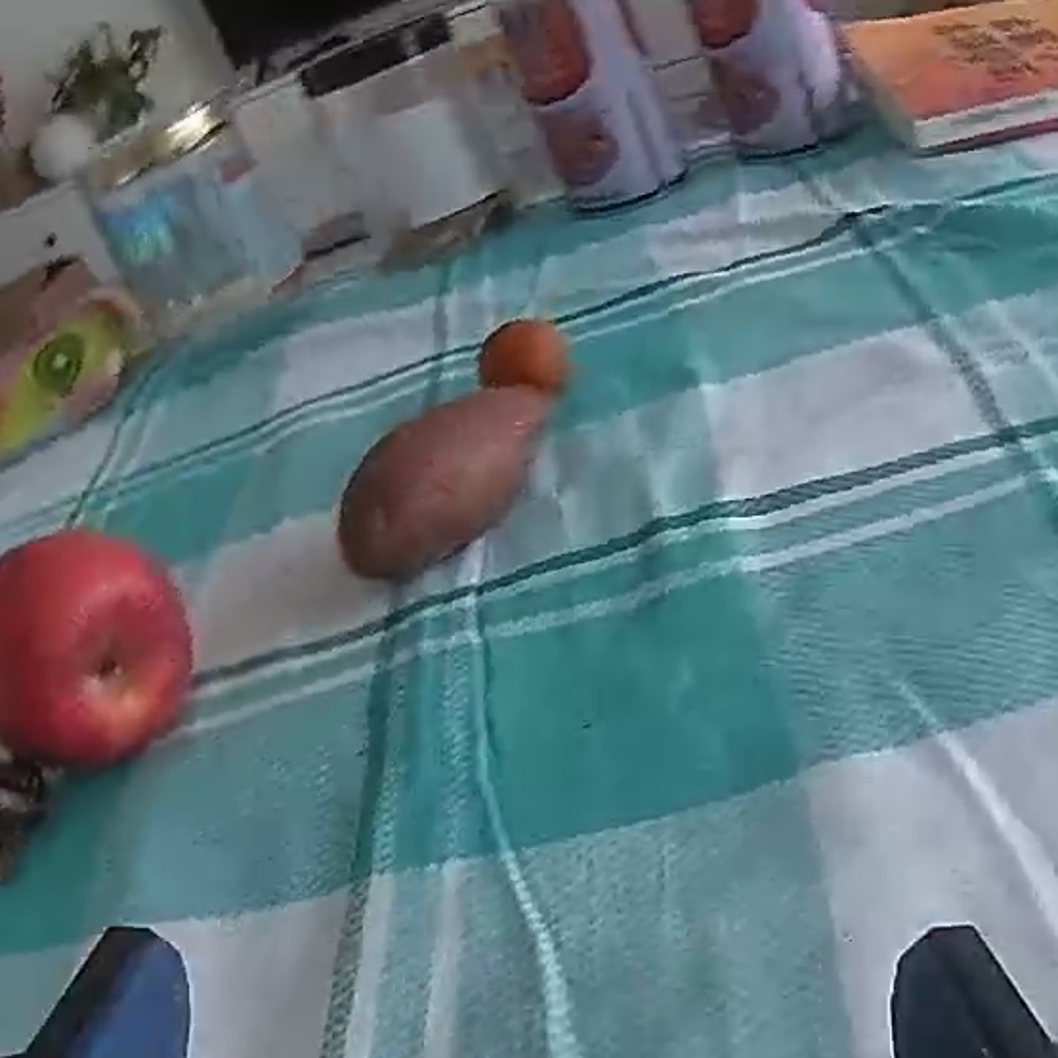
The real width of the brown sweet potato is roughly 4 cm.
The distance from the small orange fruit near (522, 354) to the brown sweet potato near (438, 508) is 10 cm.
